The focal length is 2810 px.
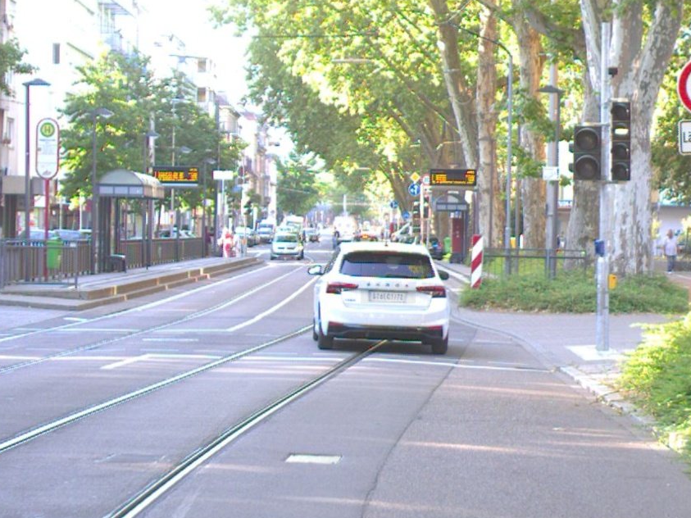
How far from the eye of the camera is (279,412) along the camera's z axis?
76.9ft

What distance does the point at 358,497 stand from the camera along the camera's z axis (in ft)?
53.4

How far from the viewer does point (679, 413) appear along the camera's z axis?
24.7m

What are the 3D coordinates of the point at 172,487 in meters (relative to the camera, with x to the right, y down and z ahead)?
(-1.03, 1.35, 16.76)

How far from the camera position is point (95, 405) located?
77.9 ft

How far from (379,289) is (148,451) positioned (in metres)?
16.7

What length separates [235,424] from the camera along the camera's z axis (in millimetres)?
22034

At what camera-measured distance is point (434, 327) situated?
3594 centimetres

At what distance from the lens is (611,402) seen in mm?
27078

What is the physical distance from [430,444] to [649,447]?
1.71 meters

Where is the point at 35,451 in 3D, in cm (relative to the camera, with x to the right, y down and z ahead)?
(-211, 129, 1916)

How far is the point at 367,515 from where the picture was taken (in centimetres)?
1537

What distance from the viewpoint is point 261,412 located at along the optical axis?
23.3 m

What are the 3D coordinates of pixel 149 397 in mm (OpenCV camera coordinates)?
(-1766, 1238, 25367)
